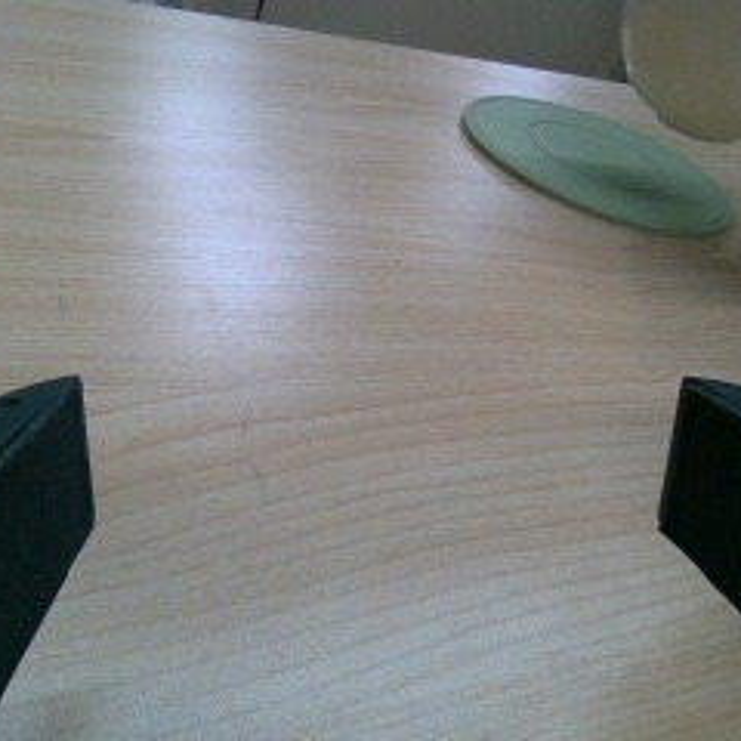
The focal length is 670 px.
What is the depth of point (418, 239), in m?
0.269
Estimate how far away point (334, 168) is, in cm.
29.9
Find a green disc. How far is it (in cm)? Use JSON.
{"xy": [566, 149], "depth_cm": 37.7}
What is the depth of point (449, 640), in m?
0.142
